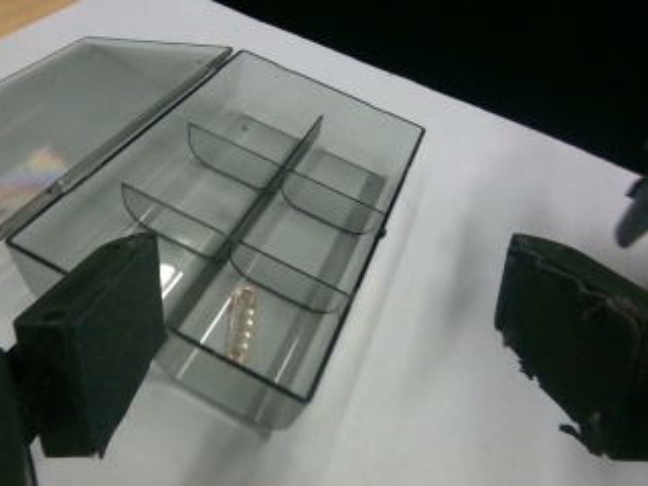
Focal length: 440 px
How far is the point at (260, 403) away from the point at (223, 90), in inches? 7.6 inches
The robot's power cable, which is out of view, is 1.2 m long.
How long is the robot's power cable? The robot's power cable is 1.2 m long.
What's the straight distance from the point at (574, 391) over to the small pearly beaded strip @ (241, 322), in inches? 5.9 inches
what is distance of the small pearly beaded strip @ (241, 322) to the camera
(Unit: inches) 8.0 inches
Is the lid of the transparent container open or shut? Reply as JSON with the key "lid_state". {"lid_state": "open"}
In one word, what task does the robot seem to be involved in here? Sorting
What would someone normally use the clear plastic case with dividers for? It is normally used to store and organize small items in separate compartments.
